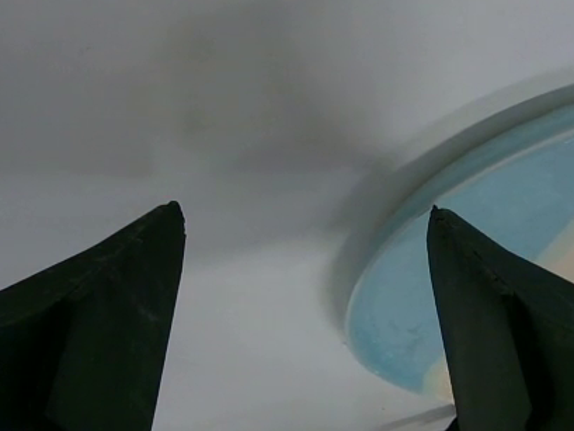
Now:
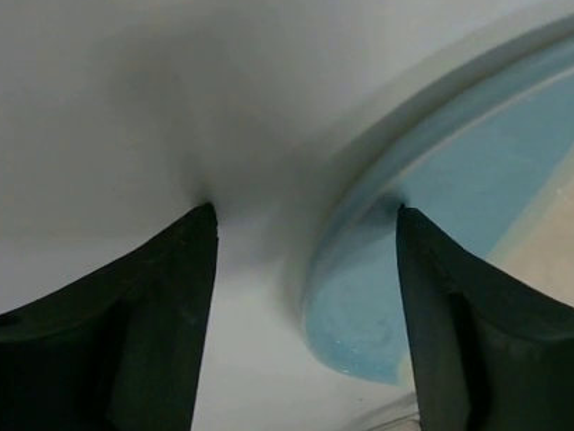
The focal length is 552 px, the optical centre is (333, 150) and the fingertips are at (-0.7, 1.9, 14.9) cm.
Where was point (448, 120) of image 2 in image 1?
[493, 151]
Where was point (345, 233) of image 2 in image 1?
[392, 245]
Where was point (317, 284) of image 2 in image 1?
[362, 288]
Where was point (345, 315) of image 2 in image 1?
[383, 320]
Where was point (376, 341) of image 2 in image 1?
[407, 348]
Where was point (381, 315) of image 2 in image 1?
[413, 324]
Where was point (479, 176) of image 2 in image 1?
[516, 204]
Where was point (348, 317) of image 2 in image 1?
[385, 323]
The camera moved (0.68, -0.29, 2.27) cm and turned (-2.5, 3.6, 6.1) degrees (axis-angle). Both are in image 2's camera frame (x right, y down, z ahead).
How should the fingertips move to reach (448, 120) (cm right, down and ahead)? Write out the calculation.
In image 1: (493, 151)
Lens distortion: small
Without the rotation = (493, 151) rotated by (2.5, -3.6, -6.1) degrees = (454, 112)
Disparity in y = 112 − 120 = -8 px, too small to triangulate
Estimated depth ≈ 13.0 cm
Right of the camera = (x − centre x) × depth / focal length = (448 − 333) × 13.0 / 552 = 2.7 cm
Down from the camera = (y − centre y) × depth / focal length = (120 − 150) × 13.0 / 552 = -0.7 cm
From the fingertips = (right, down, depth) − fingertips = (2.7, -0.7, 13.0) − (-0.7, 1.9, 14.9) = (3.4, -2.6, -1.9) cm
Between the fingers? no
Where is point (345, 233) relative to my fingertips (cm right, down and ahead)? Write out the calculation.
In image 1: (392, 245)
Lens distortion: small
Without the rotation = (392, 245) rotated by (2.5, -3.6, -6.1) degrees = (365, 215)
Disparity in x = 365 − 345 = 20 px
Pixels from centre = 365 − 333 = 32 px
Depth = (focal length × move right − pixels from centre × move ahead) / disparity = (552 × 0.68 − 32 × 2.27) / 20 = (375.36 − 72.64) / 20 = 302.72 / 20 = 15.1 cm
Right of the camera = (x − centre x) × depth / focal length = (345 − 333) × 15.1 / 552 = 0.3 cm
Down from the camera = (y − centre y) × depth / focal length = (233 − 150) × 15.1 / 552 = 2.3 cm
From the fingertips = (right, down, depth) − fingertips = (0.3, 2.3, 15.1) − (-0.7, 1.9, 14.9) = (1.0, 0.4, 0.2) cm
Between the fingers? yes
